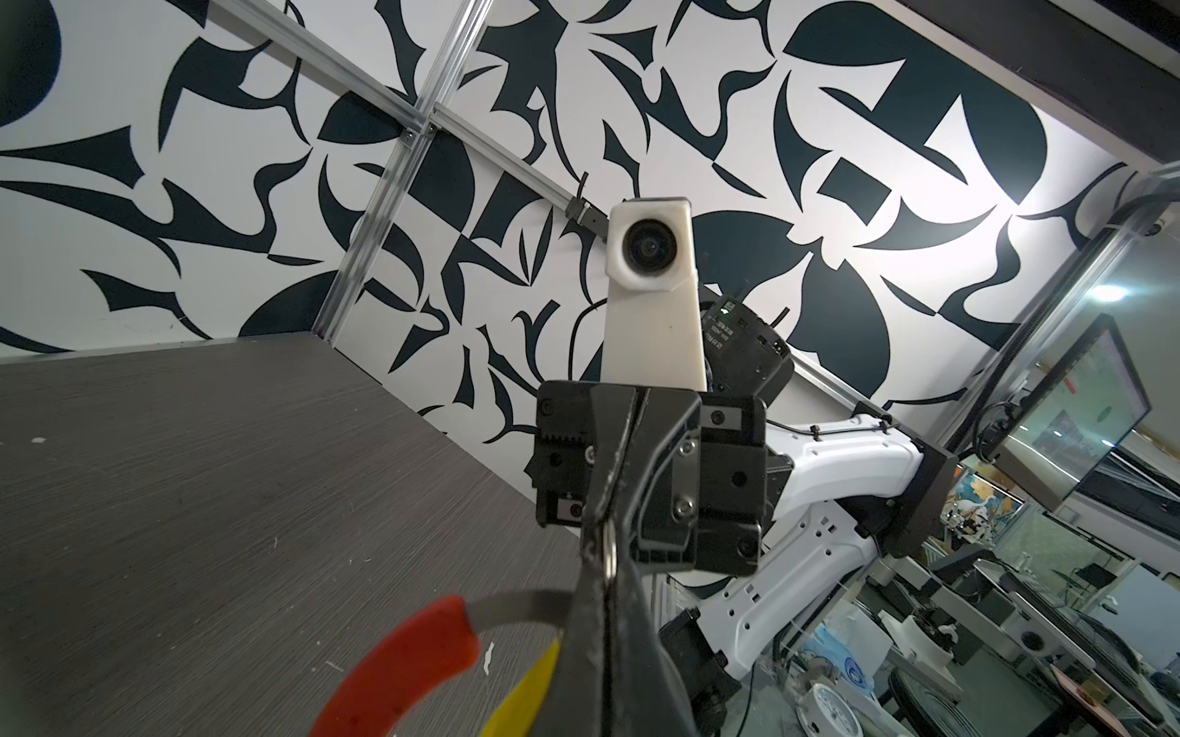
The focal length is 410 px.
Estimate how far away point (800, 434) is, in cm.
35.6
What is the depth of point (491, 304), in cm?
77.2
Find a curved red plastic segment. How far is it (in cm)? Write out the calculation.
Position in the image: (428, 651)
Opposite edges: (372, 650), (415, 703)
Size in pixels = √((415 - 372)² + (703 - 650)²) = 68 px
True size ≈ 1.5 cm
Distance = focal length · true size / size in pixels = 410 · 1.5 / 68 = 9.0 cm
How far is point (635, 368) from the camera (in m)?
0.18
